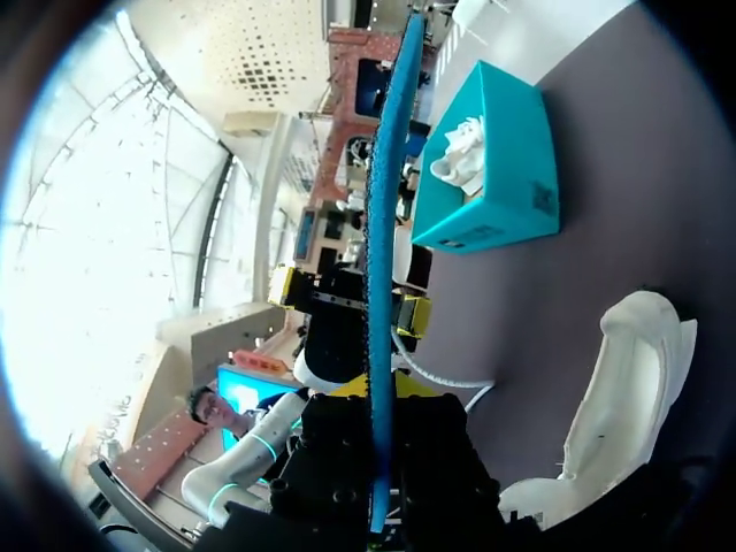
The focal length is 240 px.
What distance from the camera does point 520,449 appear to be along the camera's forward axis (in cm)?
25.4

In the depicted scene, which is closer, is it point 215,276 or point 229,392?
point 229,392

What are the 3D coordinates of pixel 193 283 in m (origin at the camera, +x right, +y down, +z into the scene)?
(-5.694, 0.026, 5.558)

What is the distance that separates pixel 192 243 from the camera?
543.4 centimetres

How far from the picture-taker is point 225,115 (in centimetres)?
511.5

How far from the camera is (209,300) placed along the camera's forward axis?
6408 mm

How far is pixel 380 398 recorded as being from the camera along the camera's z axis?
7.1 cm

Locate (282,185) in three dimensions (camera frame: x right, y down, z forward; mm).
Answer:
(-3195, -3008, 6620)

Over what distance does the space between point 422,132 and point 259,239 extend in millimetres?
5531

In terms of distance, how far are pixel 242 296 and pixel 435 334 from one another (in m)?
7.783

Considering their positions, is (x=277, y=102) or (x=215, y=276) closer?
(x=277, y=102)

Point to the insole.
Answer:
[380,230]

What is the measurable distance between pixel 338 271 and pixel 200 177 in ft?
27.217

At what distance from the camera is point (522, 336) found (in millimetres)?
335

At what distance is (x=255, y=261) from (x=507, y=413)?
7817 mm

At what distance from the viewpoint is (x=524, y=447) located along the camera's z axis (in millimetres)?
247

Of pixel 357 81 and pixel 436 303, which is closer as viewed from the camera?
pixel 436 303

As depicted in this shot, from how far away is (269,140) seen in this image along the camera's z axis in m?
5.782
